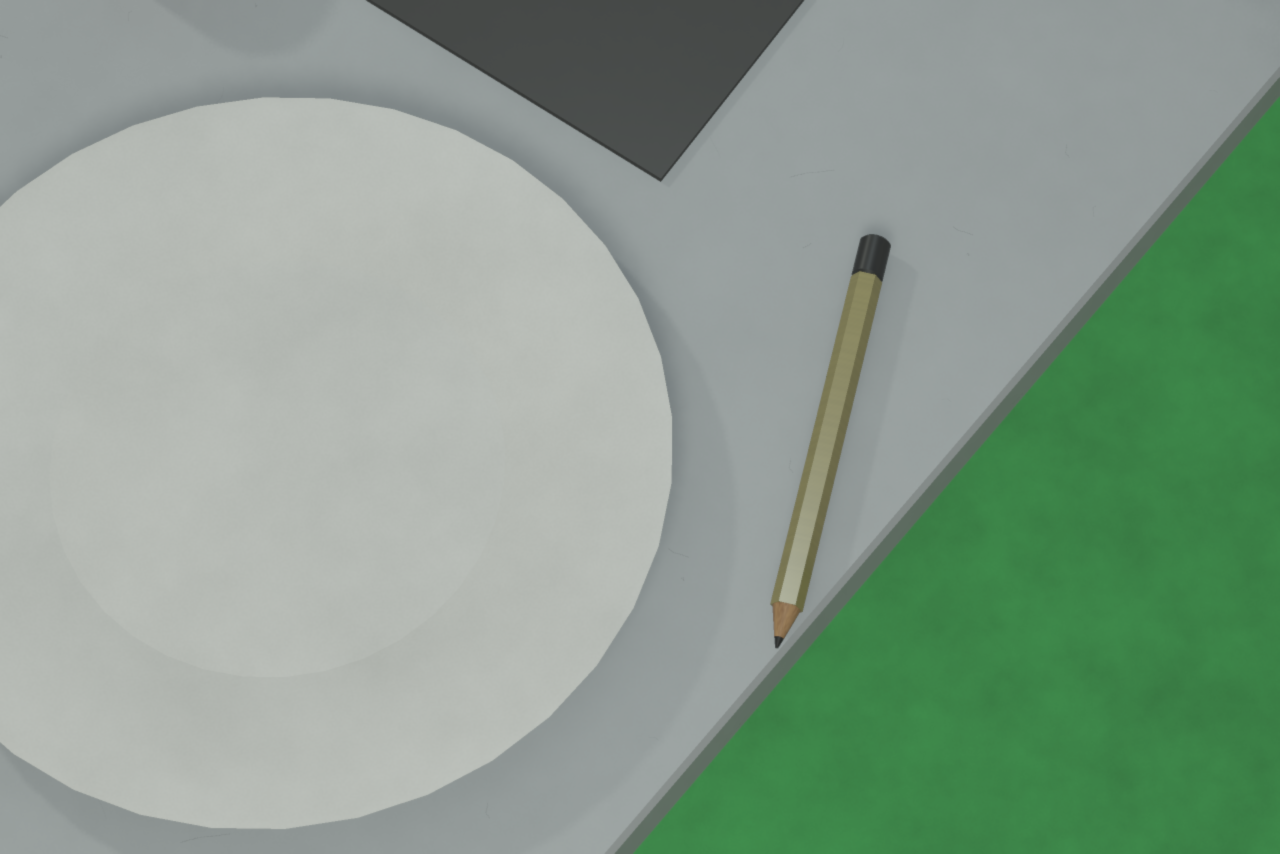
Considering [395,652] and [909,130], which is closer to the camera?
[395,652]

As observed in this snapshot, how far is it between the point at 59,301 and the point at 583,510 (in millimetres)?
188

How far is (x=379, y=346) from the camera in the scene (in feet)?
3.46

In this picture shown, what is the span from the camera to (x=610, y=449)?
103.0cm

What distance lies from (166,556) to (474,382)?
0.12 meters

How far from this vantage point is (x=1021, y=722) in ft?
6.46

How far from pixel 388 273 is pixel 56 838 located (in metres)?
0.22

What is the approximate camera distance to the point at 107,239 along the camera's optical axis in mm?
1063

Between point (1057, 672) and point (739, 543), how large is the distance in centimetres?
98.2

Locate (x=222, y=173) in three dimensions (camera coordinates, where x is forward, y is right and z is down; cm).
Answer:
(107.2, -13.9, -8.5)

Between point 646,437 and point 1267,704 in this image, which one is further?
point 1267,704

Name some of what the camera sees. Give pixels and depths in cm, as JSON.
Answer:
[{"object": "plate", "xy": [309, 461], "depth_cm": 103.9}]

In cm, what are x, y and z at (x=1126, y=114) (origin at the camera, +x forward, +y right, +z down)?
(109.8, 16.6, -10.7)

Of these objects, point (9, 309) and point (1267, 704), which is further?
point (1267, 704)

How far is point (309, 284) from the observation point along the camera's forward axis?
41.94 inches

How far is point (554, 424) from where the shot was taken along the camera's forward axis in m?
1.04

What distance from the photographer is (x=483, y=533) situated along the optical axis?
3.376ft

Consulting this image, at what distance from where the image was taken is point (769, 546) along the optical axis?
103.2cm
